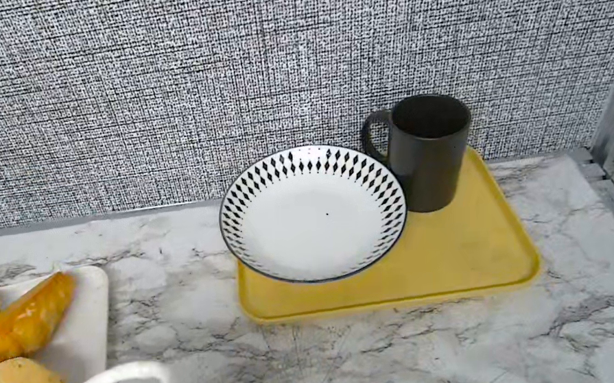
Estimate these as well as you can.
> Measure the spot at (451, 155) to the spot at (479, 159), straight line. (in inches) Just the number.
4
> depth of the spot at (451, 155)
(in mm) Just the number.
520
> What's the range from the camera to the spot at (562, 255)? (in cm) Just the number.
51
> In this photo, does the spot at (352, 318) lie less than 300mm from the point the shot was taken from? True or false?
False.
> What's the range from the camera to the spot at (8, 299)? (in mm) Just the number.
512
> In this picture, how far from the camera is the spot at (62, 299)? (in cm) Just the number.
47
